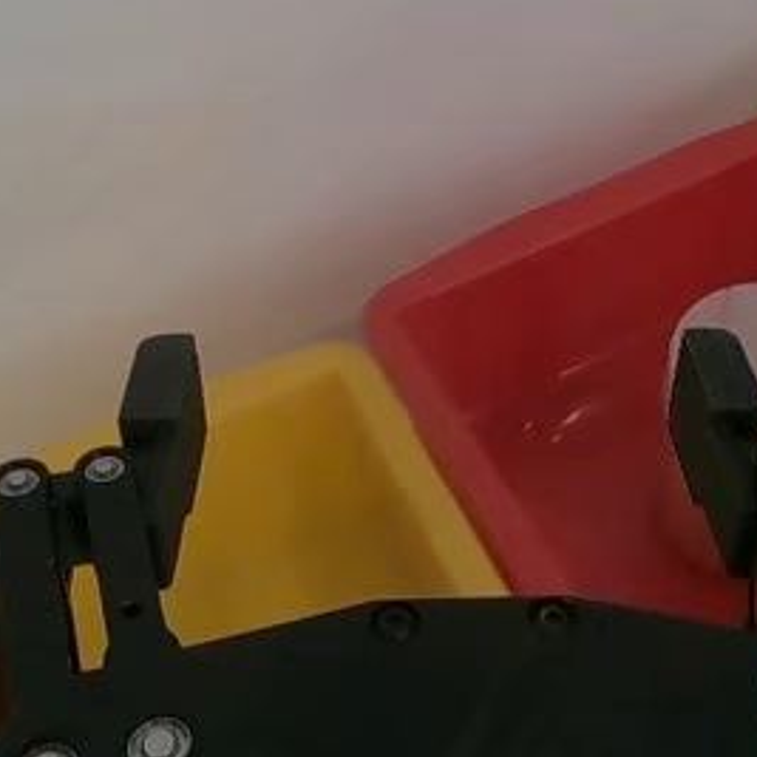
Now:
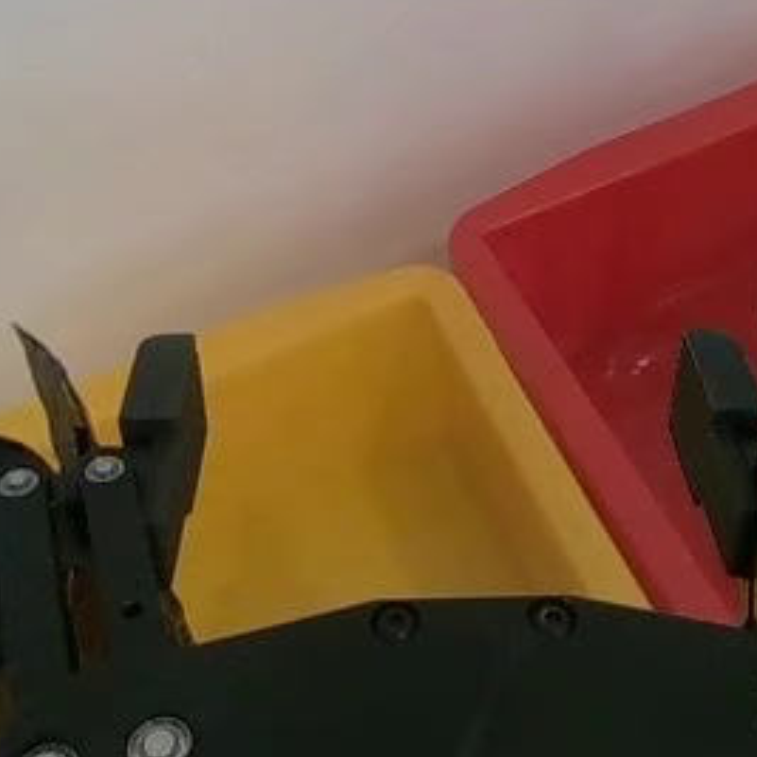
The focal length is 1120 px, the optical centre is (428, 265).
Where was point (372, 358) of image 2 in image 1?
[287, 435]
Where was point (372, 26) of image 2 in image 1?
[283, 113]
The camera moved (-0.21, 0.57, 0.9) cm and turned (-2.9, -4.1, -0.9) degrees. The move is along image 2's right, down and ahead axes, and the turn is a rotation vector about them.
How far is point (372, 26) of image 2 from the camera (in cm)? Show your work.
Same point in image 1: (283, 113)
Lens distortion: small
Corrected for the turn = (283, 113) rotated by (2.9, 4.1, 0.9) degrees = (366, 54)
Shift in y = 54 − 26 = 28 px
Pixels from centre = 54 − 265 = -211 px
Depth = (focal length × move down − pixels from centre × move ahead) / shift = (1120 × 0.57 − (-211) × 0.9) / 28 = (638.4 − (-189.9)) / 28 = 828.3 / 28 = 29.6 cm
